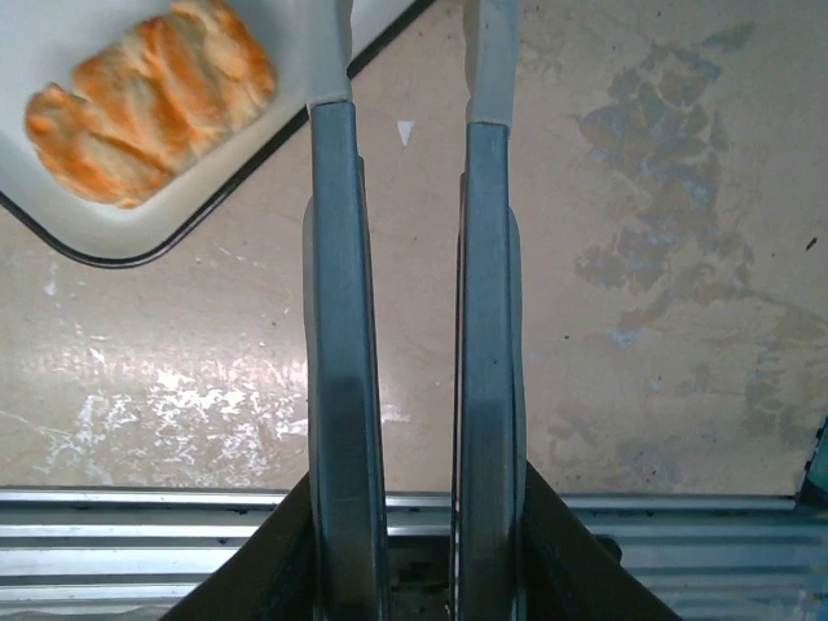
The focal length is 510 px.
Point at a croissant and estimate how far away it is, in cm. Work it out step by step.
Position in the image: (153, 102)
Edge pixels: (51, 174), (249, 35)
Apparent span = sqrt((249 - 51)**2 + (174 - 35)**2) = 242 px
Physical span ~ 10.7 cm
Distance = focal length * physical span / apparent span = 510 * 10.7 / 242 = 22.5 cm
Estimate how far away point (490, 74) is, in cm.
8.1
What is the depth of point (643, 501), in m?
0.382
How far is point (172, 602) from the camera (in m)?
0.348
